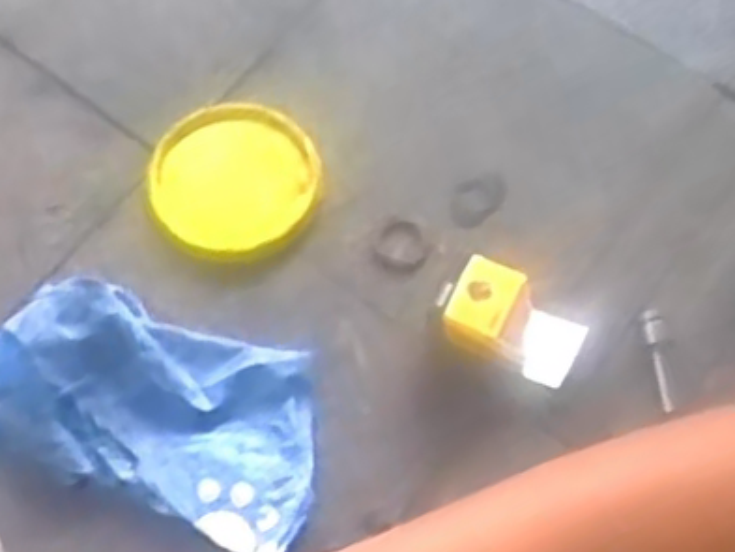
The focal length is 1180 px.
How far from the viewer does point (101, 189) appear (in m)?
0.84

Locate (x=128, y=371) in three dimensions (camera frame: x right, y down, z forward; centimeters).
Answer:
(-15.2, 6.1, 74.7)

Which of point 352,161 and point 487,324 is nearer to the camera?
point 487,324

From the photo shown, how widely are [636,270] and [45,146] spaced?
43.6 cm

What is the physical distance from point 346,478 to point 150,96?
0.33 metres

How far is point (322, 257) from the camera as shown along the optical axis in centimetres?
82.7

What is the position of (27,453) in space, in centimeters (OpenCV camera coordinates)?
(-21.4, 11.1, 73.5)

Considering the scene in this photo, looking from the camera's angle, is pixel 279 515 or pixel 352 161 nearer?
pixel 279 515

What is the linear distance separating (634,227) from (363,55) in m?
0.24

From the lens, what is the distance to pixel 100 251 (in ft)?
2.71

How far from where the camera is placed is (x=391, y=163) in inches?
33.28

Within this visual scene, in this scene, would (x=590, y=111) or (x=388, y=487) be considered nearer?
(x=388, y=487)

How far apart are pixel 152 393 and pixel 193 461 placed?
1.98 inches

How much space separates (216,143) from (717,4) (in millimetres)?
392

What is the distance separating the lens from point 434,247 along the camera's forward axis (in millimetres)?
814

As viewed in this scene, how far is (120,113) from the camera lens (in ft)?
2.86

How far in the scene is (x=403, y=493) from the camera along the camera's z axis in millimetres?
751

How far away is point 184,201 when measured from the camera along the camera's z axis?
837 mm

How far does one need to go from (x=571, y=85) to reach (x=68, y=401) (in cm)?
40.9

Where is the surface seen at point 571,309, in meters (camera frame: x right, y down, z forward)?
(0.143, 0.024, 0.828)

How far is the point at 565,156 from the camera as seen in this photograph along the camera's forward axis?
2.746 ft
